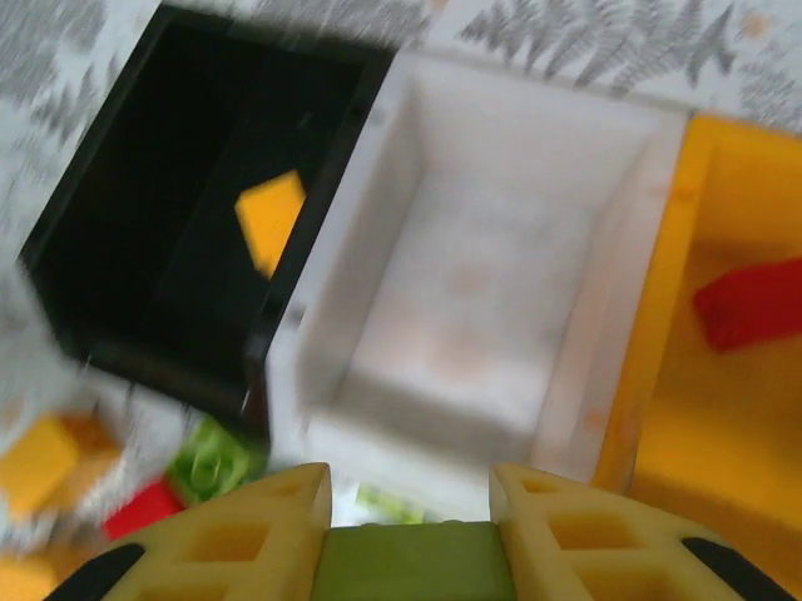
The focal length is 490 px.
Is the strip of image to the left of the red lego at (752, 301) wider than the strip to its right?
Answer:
Yes.
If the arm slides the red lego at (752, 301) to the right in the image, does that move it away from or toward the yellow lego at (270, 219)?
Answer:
Away from.
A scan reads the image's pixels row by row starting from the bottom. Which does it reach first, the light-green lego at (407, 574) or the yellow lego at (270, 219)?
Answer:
The light-green lego.
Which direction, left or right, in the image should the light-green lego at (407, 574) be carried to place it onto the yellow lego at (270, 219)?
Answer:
Left.
